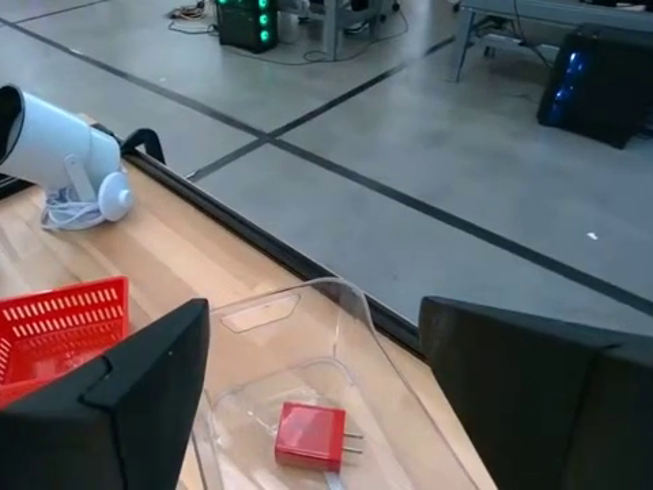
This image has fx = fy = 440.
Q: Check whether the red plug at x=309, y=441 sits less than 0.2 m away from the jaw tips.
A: no
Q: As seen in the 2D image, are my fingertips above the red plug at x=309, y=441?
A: yes
